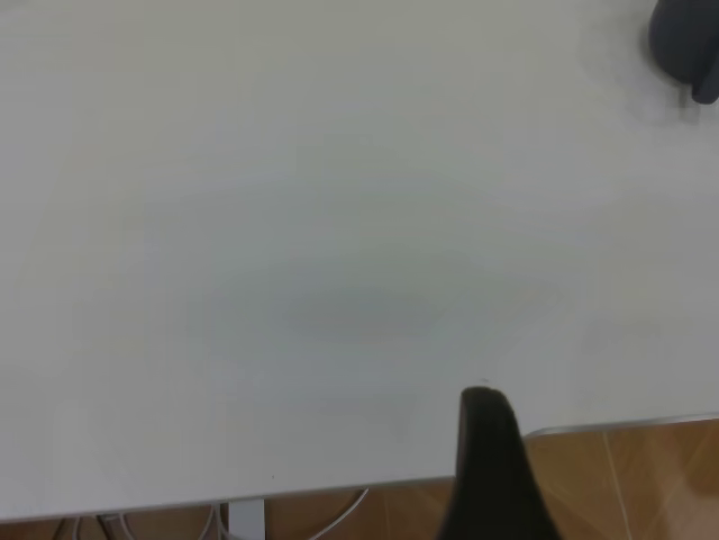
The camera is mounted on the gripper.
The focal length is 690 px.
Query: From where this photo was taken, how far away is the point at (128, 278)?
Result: 51.9 centimeters
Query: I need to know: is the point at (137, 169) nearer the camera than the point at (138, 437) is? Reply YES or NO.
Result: NO
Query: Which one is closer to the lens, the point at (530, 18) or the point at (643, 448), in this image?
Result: the point at (530, 18)
